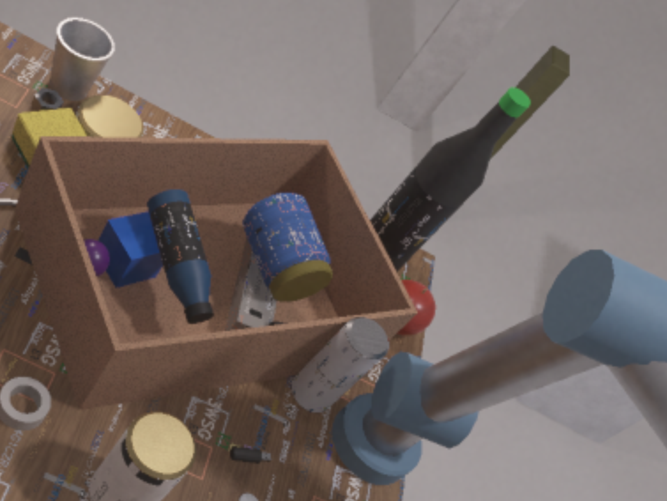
[request] What's the z-distance of pixel <368, 186> from the camera?
[reply] ~107.3 inches
[request] Give the depth of the jar near <287, 246> relative to the camera.
[reply] ~39.0 inches
[request] What's the distance to pixel <328, 227> from the camera position?
[reply] ~44.6 inches
[request] From the camera's point of view, which is nearer: pixel <347, 454> or pixel <439, 259>?
[reply] Pixel <347, 454>
[request] Work out how far pixel <156, 496> is from the camera's viewpoint.
[reply] ~30.1 inches
[request] distance camera pixel <246, 308>
[reply] ~39.4 inches
[request] does the camera sit more than 20 inches from pixel <69, 353>
(yes/no)
[reply] Yes
